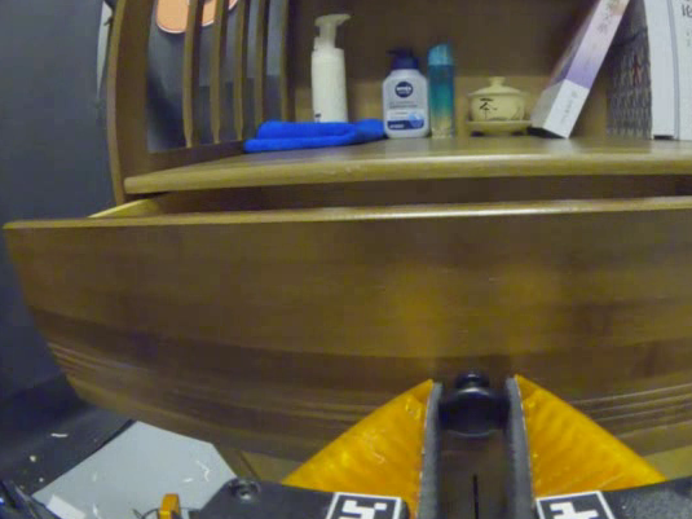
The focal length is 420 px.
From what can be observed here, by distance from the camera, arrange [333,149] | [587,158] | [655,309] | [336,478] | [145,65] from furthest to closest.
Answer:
[333,149] > [145,65] > [587,158] > [655,309] > [336,478]

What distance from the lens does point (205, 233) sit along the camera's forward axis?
0.520 ft

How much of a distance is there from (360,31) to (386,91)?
0.409 ft

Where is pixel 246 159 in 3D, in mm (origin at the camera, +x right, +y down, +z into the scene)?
(-98, -102, 376)

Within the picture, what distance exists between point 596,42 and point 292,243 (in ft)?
1.267

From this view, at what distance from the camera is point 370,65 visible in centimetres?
53.3

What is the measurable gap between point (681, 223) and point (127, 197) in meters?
0.360

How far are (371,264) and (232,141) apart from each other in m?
0.371

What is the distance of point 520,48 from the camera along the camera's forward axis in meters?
0.458

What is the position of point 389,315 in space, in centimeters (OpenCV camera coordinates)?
(1.5, 2.3, 15.0)

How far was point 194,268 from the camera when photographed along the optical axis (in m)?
0.166

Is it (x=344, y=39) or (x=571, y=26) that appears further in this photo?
(x=344, y=39)

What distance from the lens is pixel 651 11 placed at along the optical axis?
266 millimetres

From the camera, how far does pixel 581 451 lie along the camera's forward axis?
0.295 feet

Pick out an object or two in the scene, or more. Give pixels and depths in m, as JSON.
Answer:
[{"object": "teal bottle", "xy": [441, 89], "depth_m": 0.488}, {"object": "wooden countertop", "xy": [481, 161], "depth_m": 0.227}, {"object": "small dark drawer knob", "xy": [471, 403], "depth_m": 0.131}, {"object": "white pump bottle", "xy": [330, 70], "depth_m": 0.480}, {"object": "folded blue cloth", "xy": [313, 133], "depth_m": 0.453}, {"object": "small lidded jar", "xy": [497, 105], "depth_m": 0.431}]

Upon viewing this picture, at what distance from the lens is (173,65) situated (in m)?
0.887

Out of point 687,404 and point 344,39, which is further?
point 344,39

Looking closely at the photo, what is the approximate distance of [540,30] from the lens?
0.438 meters
